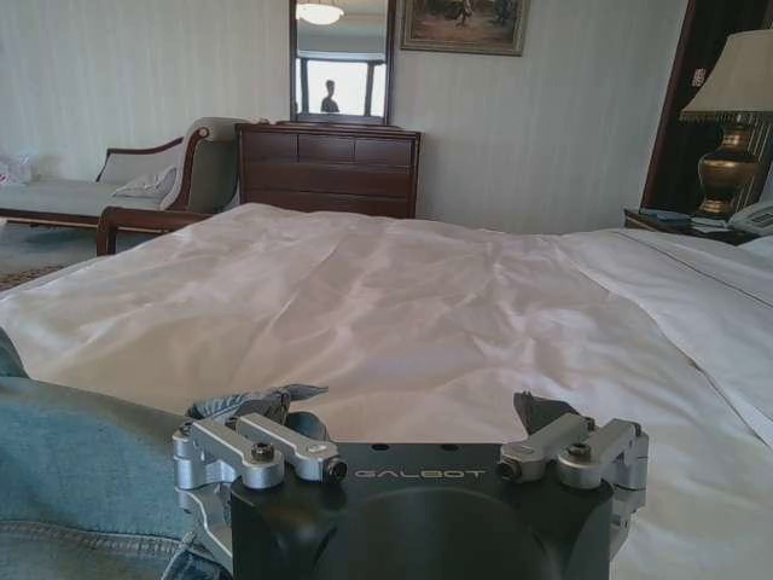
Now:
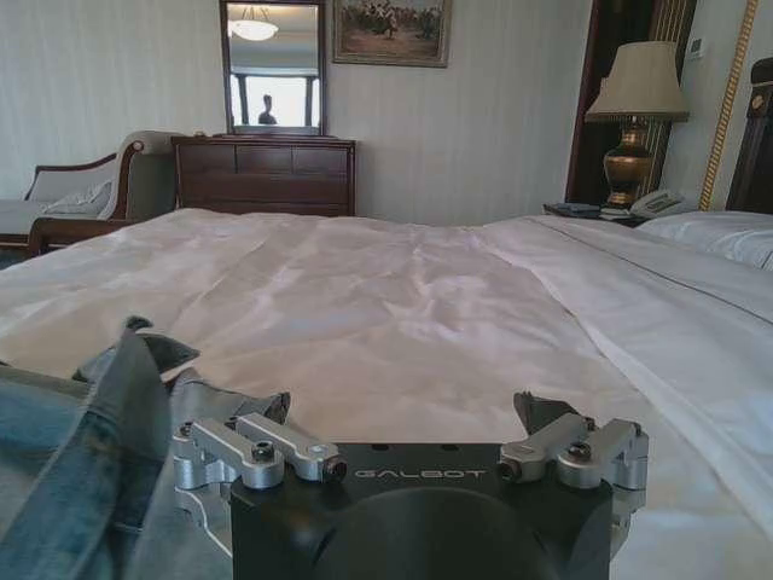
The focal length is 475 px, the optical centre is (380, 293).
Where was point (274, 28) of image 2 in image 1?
[341, 12]
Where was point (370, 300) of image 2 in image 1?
[458, 335]
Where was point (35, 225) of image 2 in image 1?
[104, 213]
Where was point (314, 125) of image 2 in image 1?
[377, 113]
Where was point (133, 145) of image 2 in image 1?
[199, 132]
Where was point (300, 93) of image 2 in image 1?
[361, 79]
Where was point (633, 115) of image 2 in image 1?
[739, 114]
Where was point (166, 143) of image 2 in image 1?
[230, 130]
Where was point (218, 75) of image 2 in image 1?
[283, 59]
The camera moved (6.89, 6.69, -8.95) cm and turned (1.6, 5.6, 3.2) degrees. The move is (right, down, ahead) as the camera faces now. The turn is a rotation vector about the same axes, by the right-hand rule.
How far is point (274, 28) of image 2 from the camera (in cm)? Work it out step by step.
In image 1: (341, 12)
Lens distortion: small
With the camera's turn undone = (341, 12) rotated by (-1.6, -5.6, -3.2) degrees = (279, 30)
Disparity in x = 279 - 274 = 5 px, too small to triangulate
Depth ≈ 318.5 cm
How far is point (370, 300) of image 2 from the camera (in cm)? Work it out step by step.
In image 1: (458, 335)
Lens distortion: small
With the camera's turn undone = (458, 335) rotated by (-1.6, -5.6, -3.2) degrees = (414, 345)
Disparity in y = 345 - 300 = 45 px
Pixels from centre = 345 - 293 = 52 px
Depth = (focal length × move down - pixels from centre × move ahead) / disparity = (475 × 6.69 - 52 × (-8.95)) / 45 = (3177.75 - (-465.4)) / 45 = 3643.15 / 45 = 81.0 cm
